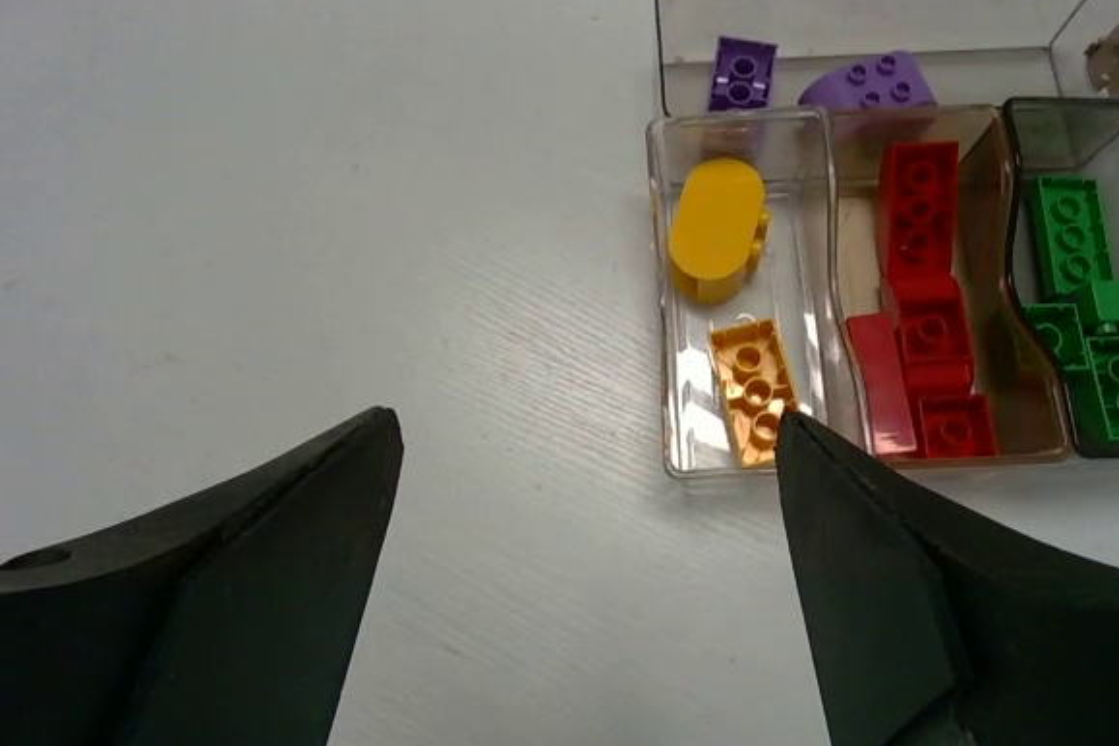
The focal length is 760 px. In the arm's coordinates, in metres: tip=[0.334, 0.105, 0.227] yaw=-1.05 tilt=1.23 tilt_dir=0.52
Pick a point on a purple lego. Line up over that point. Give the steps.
Purple lego: pixel (745, 62)
Going straight down, the gripper lands at: (615, 534)
Gap right in the picture ≈ 0.067 m
Gap up in the picture ≈ 0.238 m
Picture right, in the arm's axes = (cos(yaw), sin(yaw)) = (cos(-1.05), sin(-1.05)) = (0.498, -0.867)
Picture up, in the arm's axes = (-sin(yaw), cos(yaw)) = (0.867, 0.498)
Move = gap right · picture right + gap up · picture up = 0.067 · (0.498, -0.867) + 0.238 · (0.867, 0.498) = (0.240, 0.060) m
Goal = tip + move = (0.334, 0.105) + (0.240, 0.060) = (0.574, 0.165) m
Length of the move = √(0.240² + 0.060²) = 0.247 m
Lined up before the move (within 0.02 m)? 0.247 ≥ 0.02, so no
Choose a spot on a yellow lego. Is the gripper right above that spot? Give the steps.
Yellow lego: pixel (719, 229)
Going straight down, the gripper lands at: (615, 534)
Gap right in the picture ≈ 0.049 m
Gap up in the picture ≈ 0.134 m
Picture right, in the arm's axes = (cos(yaw), sin(yaw)) = (cos(-1.05), sin(-1.05)) = (0.498, -0.867)
Picture up, in the arm's axes = (-sin(yaw), cos(yaw)) = (0.867, 0.498)
Move = gap right · picture right + gap up · picture up = 0.049 · (0.498, -0.867) + 0.134 · (0.867, 0.498) = (0.141, 0.024) m
Goal = tip + move = (0.334, 0.105) + (0.141, 0.024) = (0.475, 0.129) m
Length of the move = √(0.141² + 0.024²) = 0.143 m
Lined up (within 0.02 m)? 0.143 ≥ 0.02, so no
